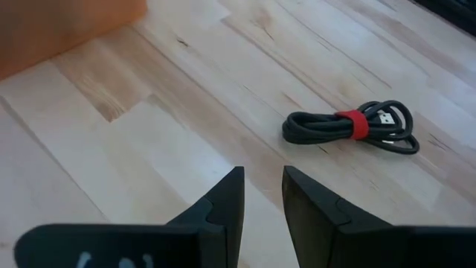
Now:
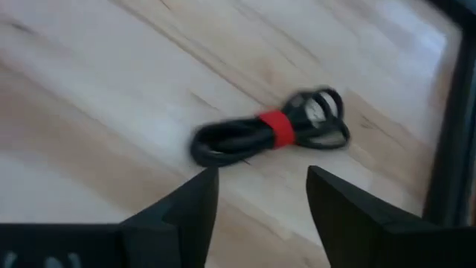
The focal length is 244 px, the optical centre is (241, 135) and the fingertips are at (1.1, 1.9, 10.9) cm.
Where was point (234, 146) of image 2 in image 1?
[318, 126]
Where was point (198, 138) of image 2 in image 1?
[289, 118]
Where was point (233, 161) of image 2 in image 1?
[314, 141]
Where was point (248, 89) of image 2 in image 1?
[328, 99]
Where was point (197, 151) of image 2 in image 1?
[289, 126]
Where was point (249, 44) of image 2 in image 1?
[329, 67]
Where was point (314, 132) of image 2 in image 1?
[385, 134]
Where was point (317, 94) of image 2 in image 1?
[387, 106]
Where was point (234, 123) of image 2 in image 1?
[318, 115]
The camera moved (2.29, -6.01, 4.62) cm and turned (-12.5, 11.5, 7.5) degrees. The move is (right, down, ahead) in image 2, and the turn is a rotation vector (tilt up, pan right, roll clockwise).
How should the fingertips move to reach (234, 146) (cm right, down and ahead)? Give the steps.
Same point in image 1: (318, 126)
Lens distortion: small
Without the rotation = (318, 126) rotated by (12.5, -11.5, -7.5) degrees = (263, 66)
Shift in y = 66 - 146 = -80 px
Pixels from centre = 66 - 135 = -69 px
Depth = (focal length * move down - pixels from centre * move ahead) / shift = (244 * (-6.01) - (-69) * 4.62) / (-80) = (-1466.44 - (-318.78)) / (-80) = -1147.66 / (-80) = 14.3 cm
Right of the camera = (x - centre x) * depth / focal length = (234 - 241) * 14.3 / 244 = -0.4 cm
Down from the camera = (y - centre y) * depth / focal length = (146 - 135) * 14.3 / 244 = 0.6 cm
Offset = (right, down, depth) - fingertips = (-0.4, 0.6, 14.3) - (1.1, 1.9, 10.9) = (-1.5, -1.3, 3.4) cm
Between the fingers? no
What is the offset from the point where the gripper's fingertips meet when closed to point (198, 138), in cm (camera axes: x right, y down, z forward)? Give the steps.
Same point in image 1: (289, 118)
Lens distortion: small
Without the rotation = (289, 118) rotated by (12.5, -11.5, -7.5) degrees = (234, 60)
Shift in y = 60 - 138 = -78 px
Pixels from centre = 60 - 135 = -75 px
Depth = (focal length * move down - pixels from centre * move ahead) / shift = (244 * (-6.01) - (-75) * 4.62) / (-78) = (-1466.44 - (-346.5)) / (-78) = -1119.94 / (-78) = 14.4 cm
Right of the camera = (x - centre x) * depth / focal length = (198 - 241) * 14.4 / 244 = -2.5 cm
Down from the camera = (y - centre y) * depth / focal length = (138 - 135) * 14.4 / 244 = 0.2 cm
Offset = (right, down, depth) - fingertips = (-2.5, 0.2, 14.4) - (1.1, 1.9, 10.9) = (-3.6, -1.7, 3.5) cm
Between the fingers? no
